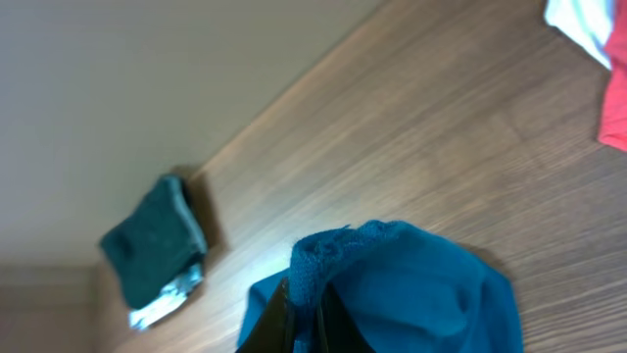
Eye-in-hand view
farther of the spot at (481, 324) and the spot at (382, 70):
the spot at (382, 70)
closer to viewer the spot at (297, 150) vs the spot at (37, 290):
the spot at (297, 150)
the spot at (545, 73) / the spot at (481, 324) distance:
0.310 metres
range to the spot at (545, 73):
0.388 metres
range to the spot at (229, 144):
0.715 metres
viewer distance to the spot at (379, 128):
0.504 metres
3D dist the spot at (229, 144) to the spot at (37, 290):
0.674 metres
